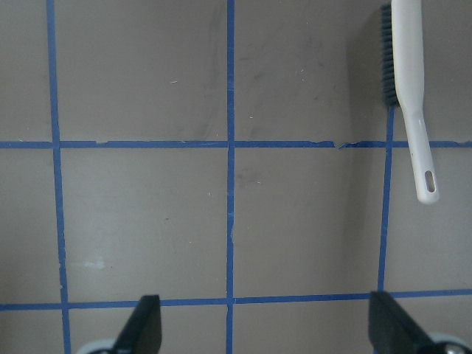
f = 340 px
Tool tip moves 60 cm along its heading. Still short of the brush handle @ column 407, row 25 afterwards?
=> no
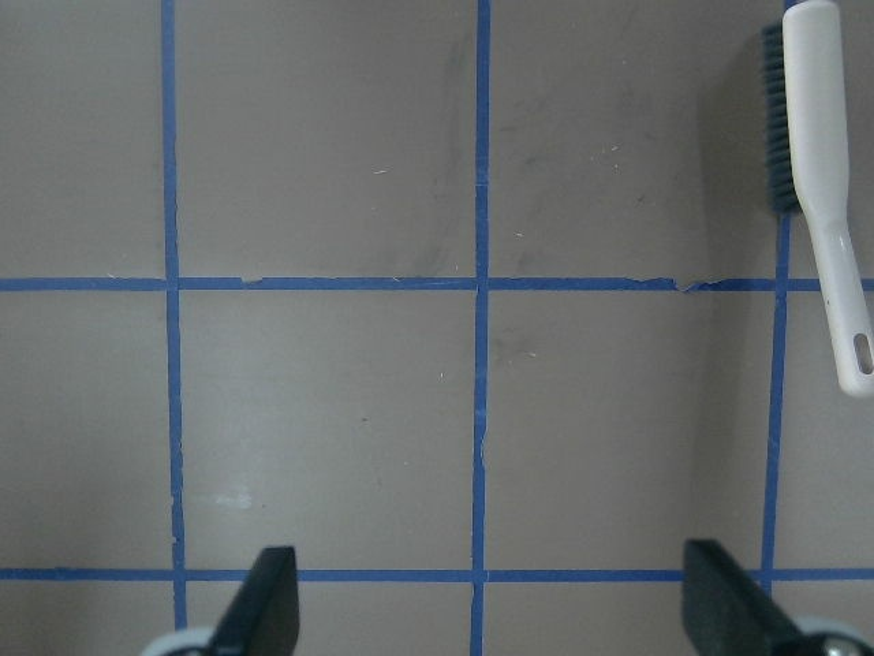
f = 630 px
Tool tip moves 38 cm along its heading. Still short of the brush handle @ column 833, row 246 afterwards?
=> no
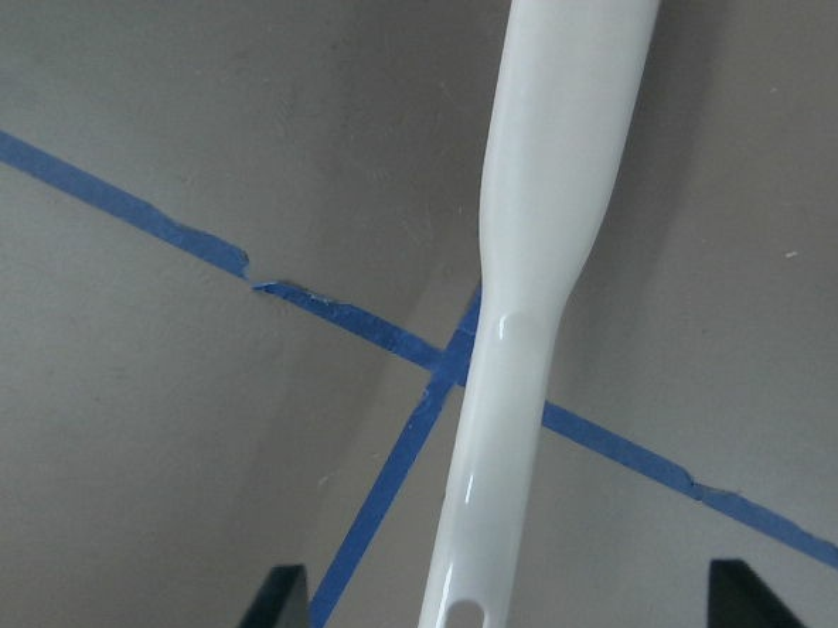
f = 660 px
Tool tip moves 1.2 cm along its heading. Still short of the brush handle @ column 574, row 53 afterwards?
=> yes
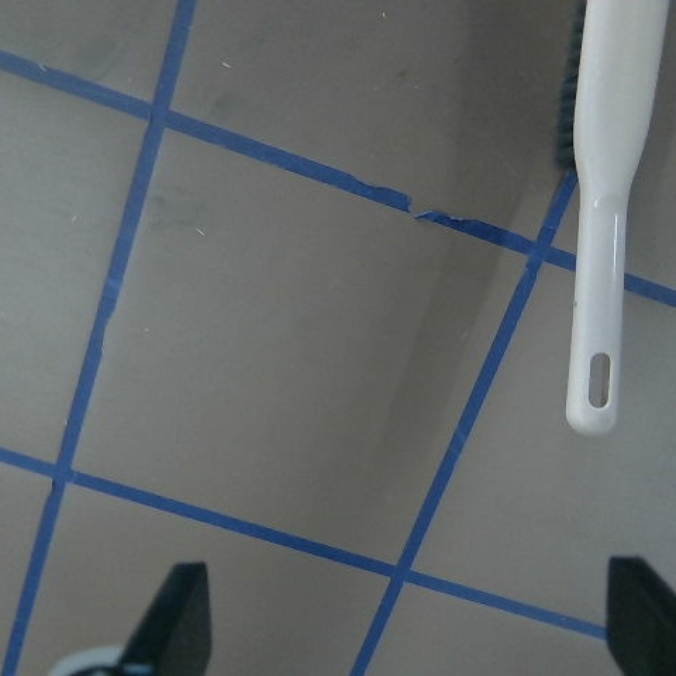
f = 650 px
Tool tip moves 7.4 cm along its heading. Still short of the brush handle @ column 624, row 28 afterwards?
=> yes
